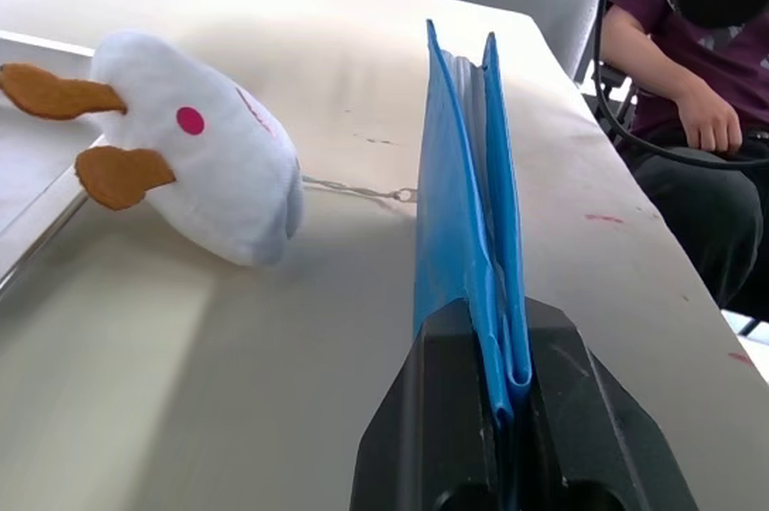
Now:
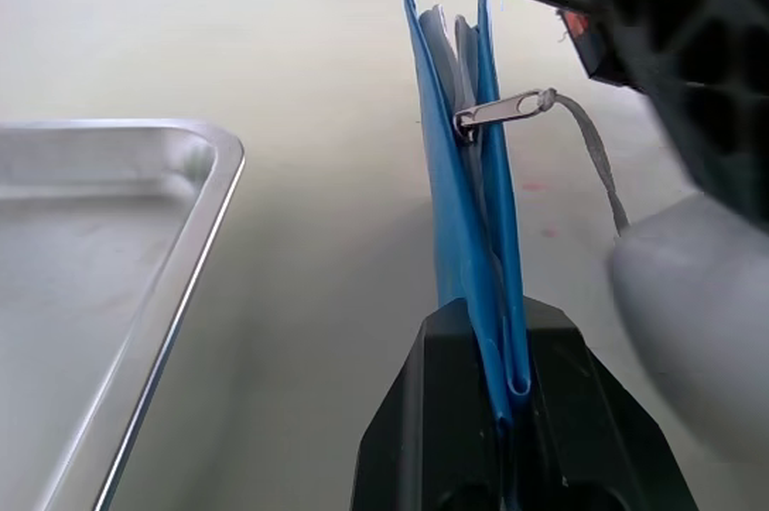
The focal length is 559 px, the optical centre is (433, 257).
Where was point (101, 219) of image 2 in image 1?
[9, 131]
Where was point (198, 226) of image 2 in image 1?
hidden
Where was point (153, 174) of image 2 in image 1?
hidden
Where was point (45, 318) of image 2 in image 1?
out of view
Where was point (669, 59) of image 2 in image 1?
moved
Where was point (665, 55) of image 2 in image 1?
moved
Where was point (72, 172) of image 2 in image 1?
out of view
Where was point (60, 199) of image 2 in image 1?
out of view
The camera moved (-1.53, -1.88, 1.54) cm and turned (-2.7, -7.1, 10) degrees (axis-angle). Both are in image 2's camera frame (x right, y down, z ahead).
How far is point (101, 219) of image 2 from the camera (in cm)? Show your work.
Match in image 1: (9, 131)
Lens distortion: too large to triangulate
Depth ≈ 23.3 cm
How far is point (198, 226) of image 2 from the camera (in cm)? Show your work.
Match in image 1: hidden, so can't triangulate
Depth ≈ 18.6 cm
